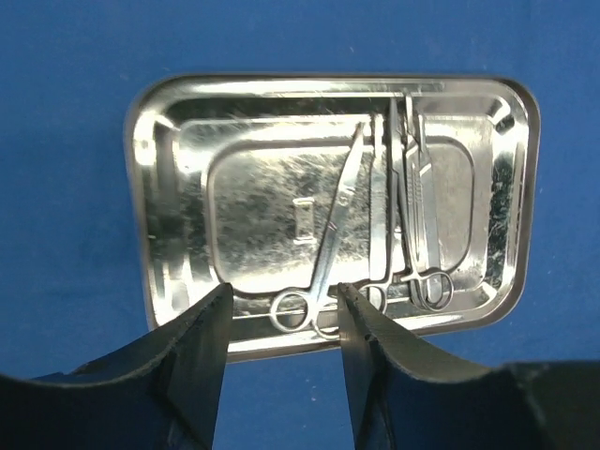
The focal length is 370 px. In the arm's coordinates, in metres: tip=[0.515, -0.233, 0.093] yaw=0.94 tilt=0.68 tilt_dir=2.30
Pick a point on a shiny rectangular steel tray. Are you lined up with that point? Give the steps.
Shiny rectangular steel tray: pixel (236, 158)
Spot straight below the gripper: (269, 246)
Gap right in the image ≈ -0.019 m
Gap up in the image ≈ 0.051 m
Image right, in the arm's axes = (cos(yaw), sin(yaw)) = (cos(0.94), sin(0.94)) = (0.590, 0.808)
Image up, in the arm's axes = (-sin(yaw), cos(yaw)) = (-0.808, 0.590)
Move = gap right * image right + gap up * image up = -0.019 * (0.590, 0.808) + 0.051 * (-0.808, 0.590) = (-0.052, 0.015) m
New position = tip + move = (0.515, -0.233) + (-0.052, 0.015) = (0.463, -0.218) m
Length of the move = sqrt((-0.052)^2 + 0.015^2) = 0.054 m
Lined up (within 0.02 m)? 0.054 >= 0.02, so no
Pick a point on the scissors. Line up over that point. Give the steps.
Scissors: pixel (409, 183)
Spot straight below the gripper: (269, 246)
Gap right in the image ≈ 0.088 m
Gap up in the image ≈ 0.037 m
Image right, in the arm's axes = (cos(yaw), sin(yaw)) = (cos(0.94), sin(0.94)) = (0.590, 0.808)
Image up, in the arm's axes = (-sin(yaw), cos(yaw)) = (-0.808, 0.590)
Move = gap right * image right + gap up * image up = 0.088 * (0.590, 0.808) + 0.037 * (-0.808, 0.590) = (0.022, 0.093) m
New position = tip + move = (0.515, -0.233) + (0.022, 0.093) = (0.537, -0.140) m
Length of the move = sqrt(0.022^2 + 0.093^2) = 0.096 m
Lined up to begin with (within 0.02 m)? 0.096 >= 0.02, so no
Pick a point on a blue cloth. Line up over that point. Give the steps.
Blue cloth: pixel (78, 58)
Spot straight below the gripper: (269, 246)
Gap right in the image ≈ -0.096 m
Gap up in the image ≈ 0.101 m
Image right, in the arm's axes = (cos(yaw), sin(yaw)) = (cos(0.94), sin(0.94)) = (0.590, 0.808)
Image up, in the arm's axes = (-sin(yaw), cos(yaw)) = (-0.808, 0.590)
Move = gap right * image right + gap up * image up = -0.096 * (0.590, 0.808) + 0.101 * (-0.808, 0.590) = (-0.138, -0.018) m
New position = tip + move = (0.515, -0.233) + (-0.138, -0.018) = (0.377, -0.251) m
Length of the move = sqrt((-0.138)^2 + (-0.018)^2) = 0.139 m
Lined up to begin with (within 0.02 m)? 0.139 >= 0.02, so no
